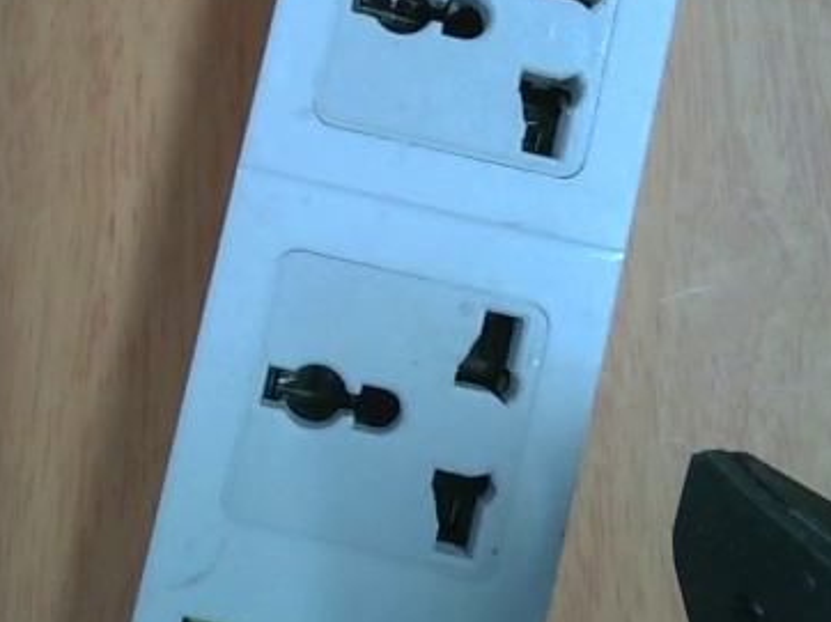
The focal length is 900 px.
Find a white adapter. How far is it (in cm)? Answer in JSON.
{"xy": [361, 526], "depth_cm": 10.7}
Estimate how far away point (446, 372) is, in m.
0.108
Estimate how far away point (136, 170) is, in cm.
14.1
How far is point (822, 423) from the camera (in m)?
0.137
